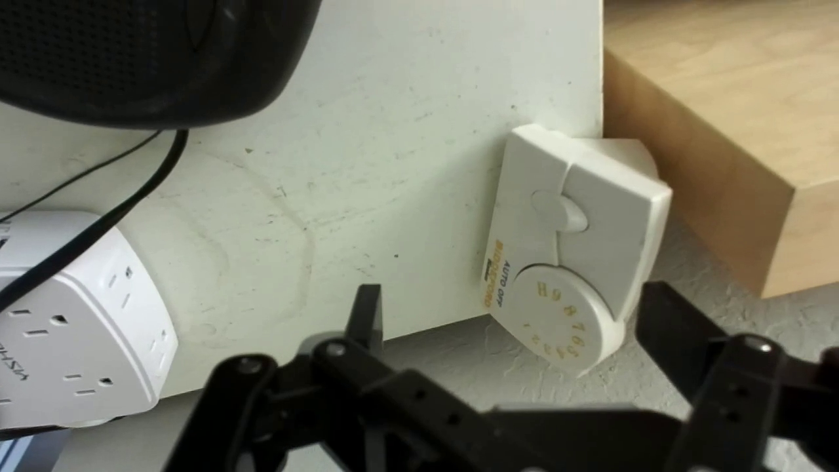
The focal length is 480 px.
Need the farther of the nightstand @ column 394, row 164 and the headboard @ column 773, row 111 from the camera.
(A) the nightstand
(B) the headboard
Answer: (A) the nightstand
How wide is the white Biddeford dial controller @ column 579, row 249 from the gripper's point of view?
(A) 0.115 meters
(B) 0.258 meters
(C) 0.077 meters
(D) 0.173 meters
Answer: (C) 0.077 meters
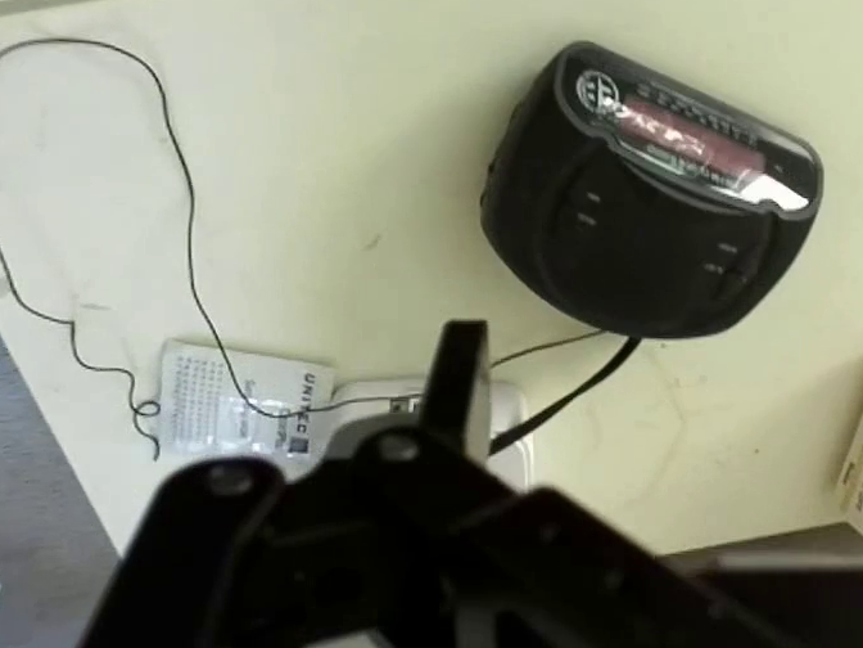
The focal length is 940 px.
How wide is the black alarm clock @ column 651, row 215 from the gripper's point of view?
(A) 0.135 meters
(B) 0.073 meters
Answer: (A) 0.135 meters
